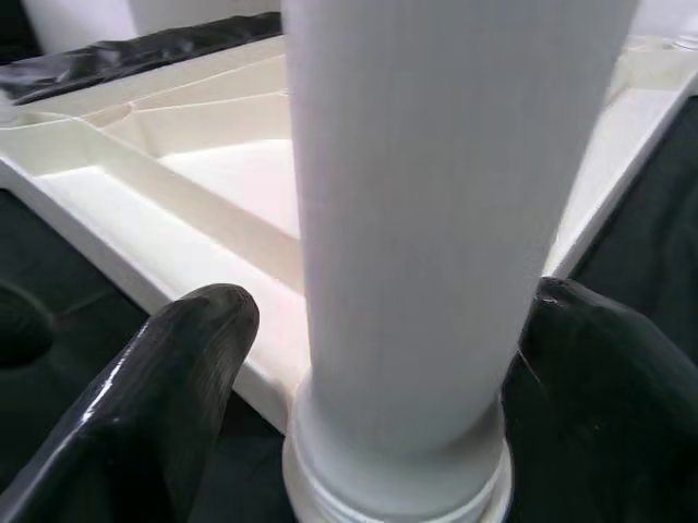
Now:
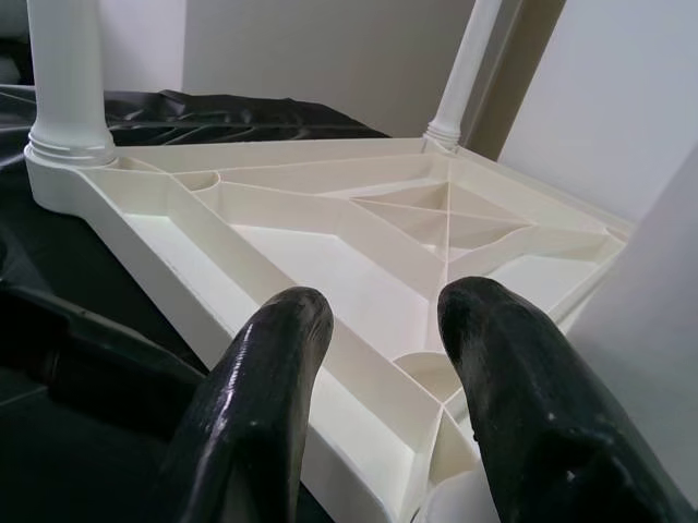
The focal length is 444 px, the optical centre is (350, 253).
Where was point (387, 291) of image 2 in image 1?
hidden
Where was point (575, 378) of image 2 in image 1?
on the gripper
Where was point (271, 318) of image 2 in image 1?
on the gripper
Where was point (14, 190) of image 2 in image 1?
out of view
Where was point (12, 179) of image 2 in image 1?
out of view
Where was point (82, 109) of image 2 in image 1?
out of view
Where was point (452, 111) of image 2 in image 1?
out of view
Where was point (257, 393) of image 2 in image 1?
on the gripper
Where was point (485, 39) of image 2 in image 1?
out of view
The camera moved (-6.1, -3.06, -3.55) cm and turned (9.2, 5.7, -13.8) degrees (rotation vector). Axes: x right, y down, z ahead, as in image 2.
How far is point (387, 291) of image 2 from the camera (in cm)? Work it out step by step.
Match in image 1: hidden, so can't triangulate
Estimated depth ≈ 28.3 cm
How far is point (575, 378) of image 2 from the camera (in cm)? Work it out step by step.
Match in image 1: it moves with the camera, so can't triangulate
Estimated depth ≈ 6.2 cm
